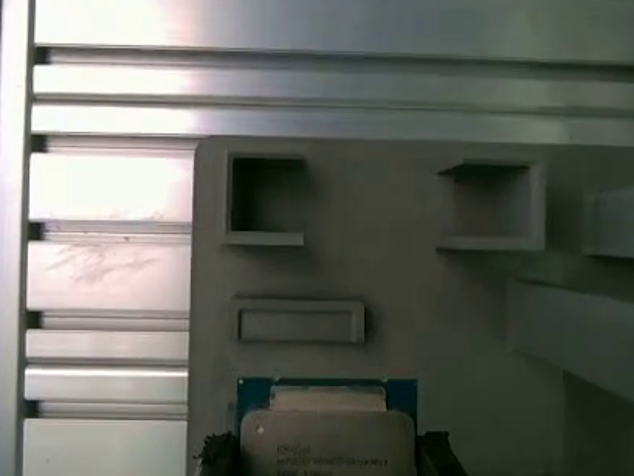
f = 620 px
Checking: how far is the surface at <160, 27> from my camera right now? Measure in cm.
27.3

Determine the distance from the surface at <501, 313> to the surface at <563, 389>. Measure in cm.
4.5

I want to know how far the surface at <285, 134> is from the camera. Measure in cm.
27.9

